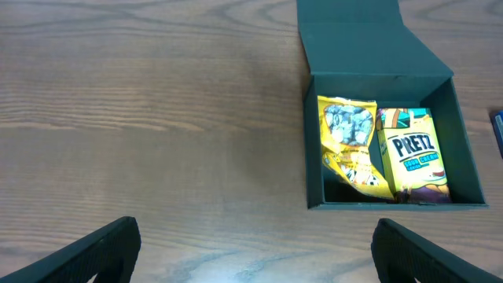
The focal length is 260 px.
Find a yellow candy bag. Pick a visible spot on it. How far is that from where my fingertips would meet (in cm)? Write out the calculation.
Where the fingertips would meet: at (251, 232), depth ~ 9.5 cm
Yellow candy bag: at (346, 115), depth ~ 38.5 cm
Ahead = object depth - fingertip depth = 38.5 - 9.5 = 29.0 cm
Right of the fingertips ~ 14.2 cm
Down from the fingertips ~ -7.4 cm
Total distance = sqrt(ahead**2 + right**2 + down**2) = sqrt(29.0**2 + 14.2**2 + (-7.4)**2) = 33.1 cm
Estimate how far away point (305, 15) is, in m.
0.493
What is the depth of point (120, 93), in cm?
44.6
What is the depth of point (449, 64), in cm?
45.2
